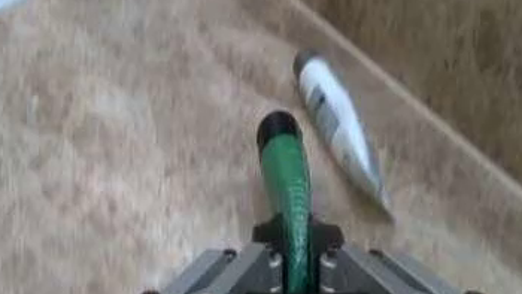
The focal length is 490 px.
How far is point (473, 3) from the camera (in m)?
0.30
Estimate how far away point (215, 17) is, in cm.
40.9
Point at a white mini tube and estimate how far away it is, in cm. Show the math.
Pixel: (339, 133)
Edge pixels: (303, 53), (380, 207)
Span in pixels = √((380 − 303)² + (207 − 53)²) = 172 px
Actual span ≈ 10.3 cm
Depth = focal length × actual span ÷ span in pixels = 490 × 10.3 ÷ 172 = 29.3 cm
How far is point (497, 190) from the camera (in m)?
0.30
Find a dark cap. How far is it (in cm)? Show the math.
Pixel: (276, 129)
Edge pixels: (256, 136), (295, 121)
Span in pixels = √((295 − 256)² + (136 − 121)²) = 42 px
Actual span ≈ 2.2 cm
Depth = focal length × actual span ÷ span in pixels = 490 × 2.2 ÷ 42 = 25.7 cm
